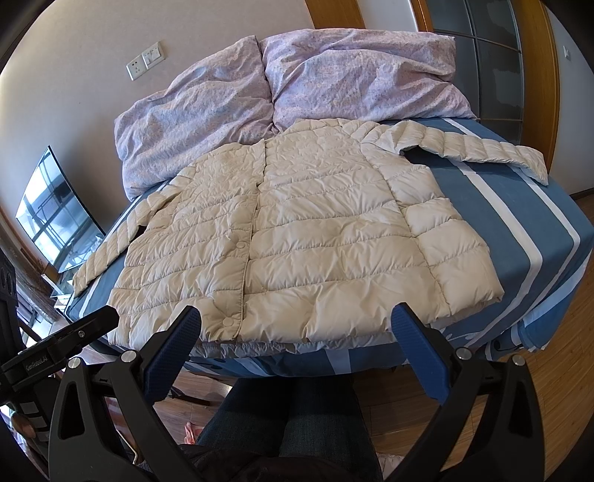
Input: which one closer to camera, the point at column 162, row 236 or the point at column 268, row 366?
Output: the point at column 268, row 366
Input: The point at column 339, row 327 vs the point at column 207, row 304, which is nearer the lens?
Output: the point at column 339, row 327
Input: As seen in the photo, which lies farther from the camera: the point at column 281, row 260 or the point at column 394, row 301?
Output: the point at column 281, row 260
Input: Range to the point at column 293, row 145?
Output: 48.6 cm
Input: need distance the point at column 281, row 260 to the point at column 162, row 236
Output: 23.6 cm
